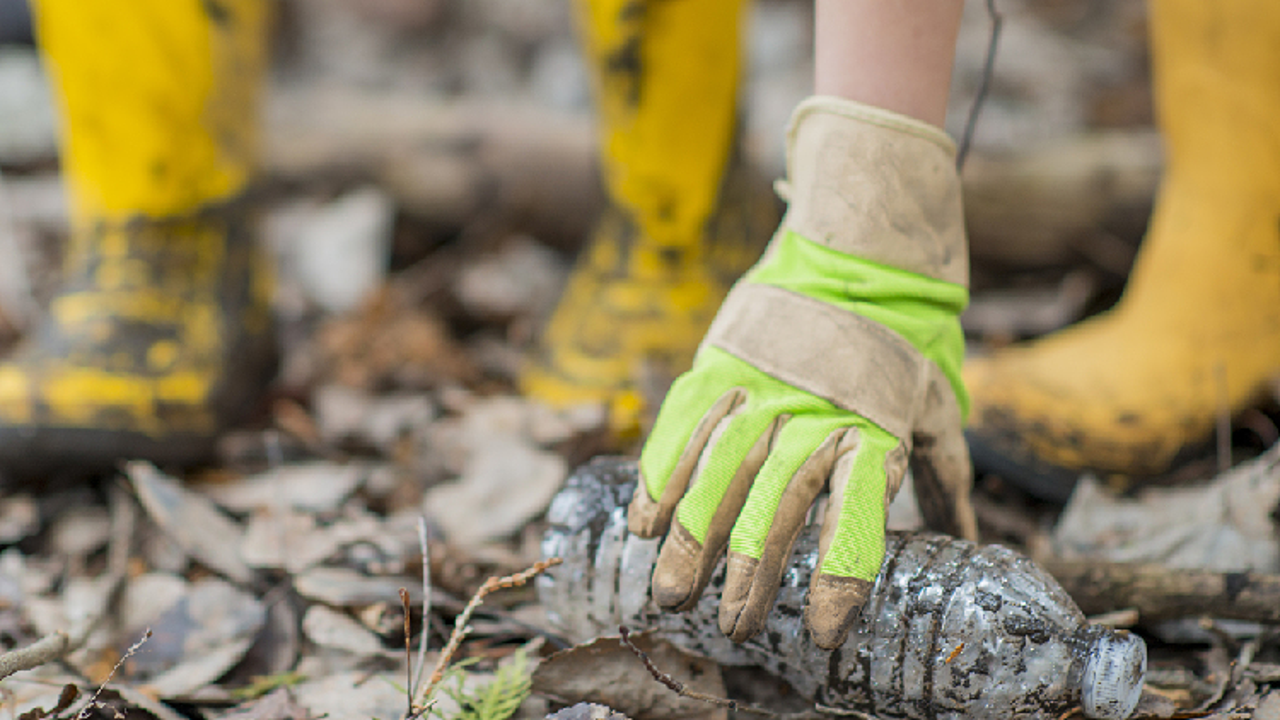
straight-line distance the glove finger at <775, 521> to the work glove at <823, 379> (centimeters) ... 6.4
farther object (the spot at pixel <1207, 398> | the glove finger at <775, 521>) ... spot at pixel <1207, 398>
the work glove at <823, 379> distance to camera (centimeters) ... 43.0
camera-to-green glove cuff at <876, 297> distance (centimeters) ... 44.5
